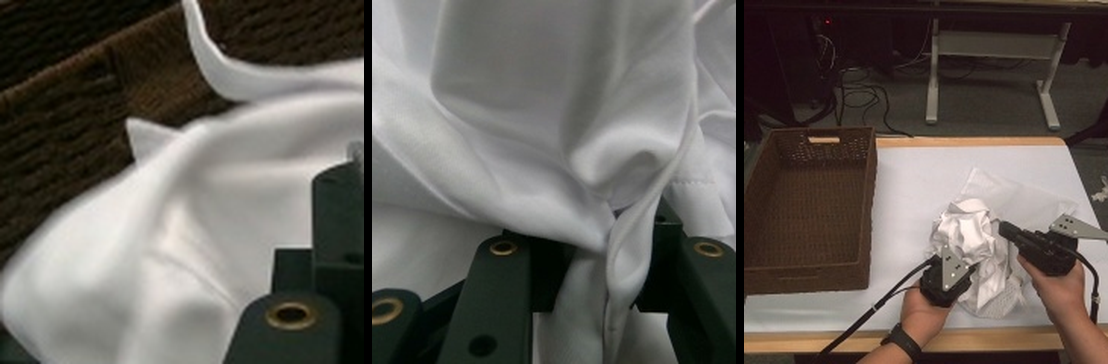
Prompt: How far off is pixel (278, 41) from whoever took this picture?
Response: 42.6cm

Prompt: How far off is pixel (47, 24) from whoever took this picture?
Response: 60.1cm

Prompt: How far off is pixel (65, 122) from whoever took this picture?
Response: 35.2cm

Prompt: How far off is pixel (325, 353) from whoever took this picture?
Response: 6.4cm

Prompt: How far off is pixel (137, 301) from whoever took this picture?
Response: 15.2cm

Prompt: How far off is pixel (125, 59) from whoever took this picture?
Response: 36.2cm

Prompt: Compute the depth of pixel (145, 351) in camera coordinates.
Response: 15.4cm

Prompt: Can you measure pixel (278, 41) to pixel (65, 122)?
Response: 15.9cm

